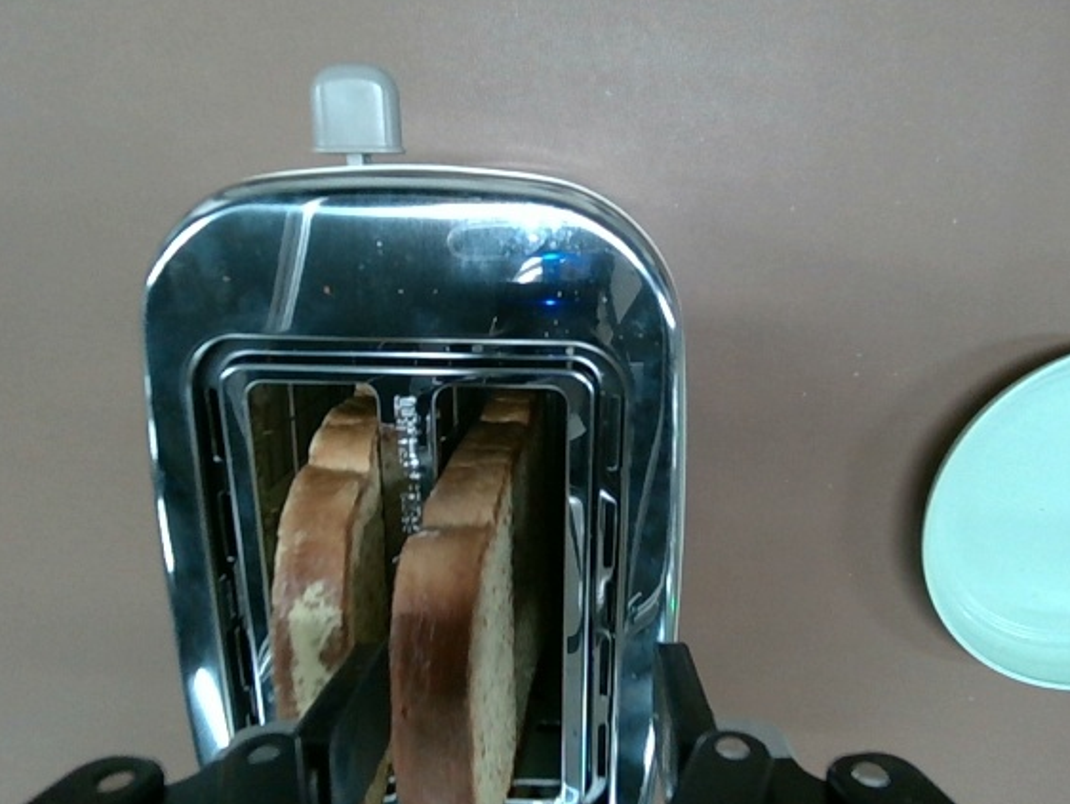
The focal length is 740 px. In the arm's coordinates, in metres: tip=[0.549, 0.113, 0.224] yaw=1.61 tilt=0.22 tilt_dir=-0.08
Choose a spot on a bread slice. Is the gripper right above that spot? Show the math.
Bread slice: at (465, 608)
Where the gripper would land: (536, 549)
Gap right in the picture ~ -0.013 m
Gap up in the picture ~ 0.013 m, ignoring height (the point only appears below the landing spot because of the viewpoint)
Picture right, in the arm's axes = (cos(yaw), sin(yaw)) = (cos(1.61), sin(1.61)) = (-0.039, 0.999)
Picture up, in the arm's axes = (-sin(yaw), cos(yaw)) = (-0.999, -0.039)
Move = gap right * picture right + gap up * picture up = -0.013 * (-0.039, 0.999) + 0.013 * (-0.999, -0.039) = (-0.012, -0.013) m
New position = tip + move = (0.549, 0.113) + (-0.012, -0.013) = (0.537, 0.100) m
Distance to move = sqrt((-0.012)**2 + (-0.013)**2) = 0.018 m
Lined up (within 0.02 m)? 0.018 < 0.02, so yes
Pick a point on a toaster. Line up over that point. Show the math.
Toaster: at (431, 286)
Where the gripper would land: (536, 549)
Gap right in the picture ~ -0.024 m
Gap up in the picture ~ 0.080 m
Picture right, in the arm's axes = (cos(yaw), sin(yaw)) = (cos(1.61), sin(1.61)) = (-0.039, 0.999)
Picture up, in the arm's axes = (-sin(yaw), cos(yaw)) = (-0.999, -0.039)
Move = gap right * picture right + gap up * picture up = -0.024 * (-0.039, 0.999) + 0.080 * (-0.999, -0.039) = (-0.079, -0.027) m
New position = tip + move = (0.549, 0.113) + (-0.079, -0.027) = (0.470, 0.086) m
Distance to move = sqrt((-0.079)**2 + (-0.027)**2) = 0.083 m
Lined up before moving (within 0.02 m)? 0.083 >= 0.02, so no
